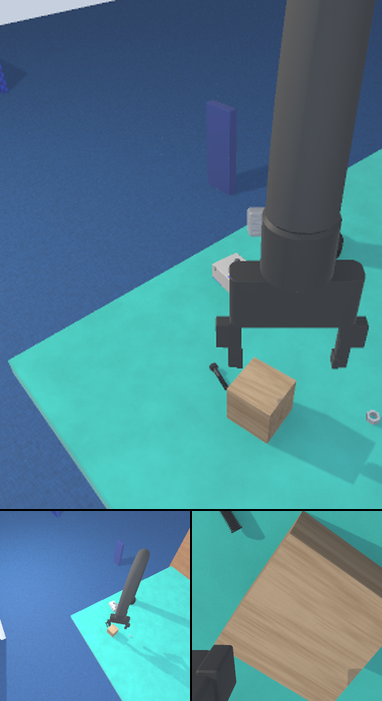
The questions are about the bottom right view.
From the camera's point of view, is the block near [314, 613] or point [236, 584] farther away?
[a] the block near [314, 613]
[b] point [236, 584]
b
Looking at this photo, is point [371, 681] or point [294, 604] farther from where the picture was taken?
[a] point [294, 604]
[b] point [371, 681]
b
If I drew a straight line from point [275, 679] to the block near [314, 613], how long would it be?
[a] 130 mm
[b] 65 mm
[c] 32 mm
c
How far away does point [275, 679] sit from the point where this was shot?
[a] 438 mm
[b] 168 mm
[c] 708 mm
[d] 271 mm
b
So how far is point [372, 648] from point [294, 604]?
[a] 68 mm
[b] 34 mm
b
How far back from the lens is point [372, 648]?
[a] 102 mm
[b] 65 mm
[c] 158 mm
c
